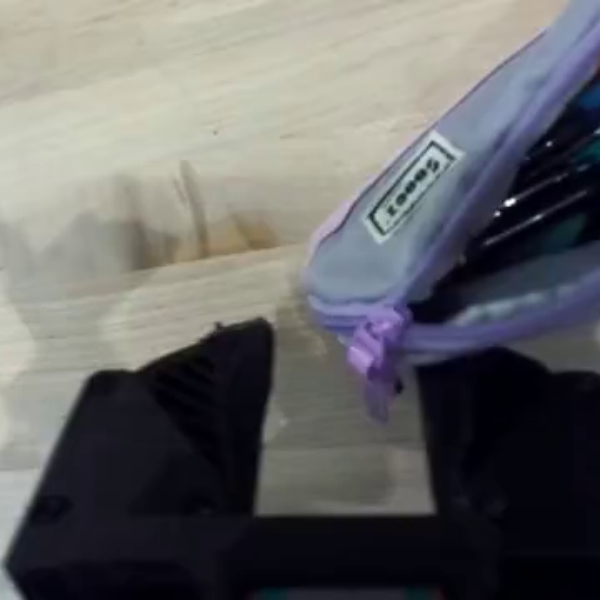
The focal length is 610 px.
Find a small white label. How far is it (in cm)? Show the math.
Position in the image: (439, 155)
Edges: (370, 231), (447, 142)
Size in the image = sqrt((447 - 370)**2 + (231 - 142)**2) = 118 px
Physical size ~ 3.8 cm
Depth = focal length * physical size / size in the image = 610 * 3.8 / 118 = 19.6 cm
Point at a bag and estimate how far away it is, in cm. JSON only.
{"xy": [387, 244], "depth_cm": 19.0}
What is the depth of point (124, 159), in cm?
28.8
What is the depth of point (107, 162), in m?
0.291
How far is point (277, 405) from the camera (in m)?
0.276
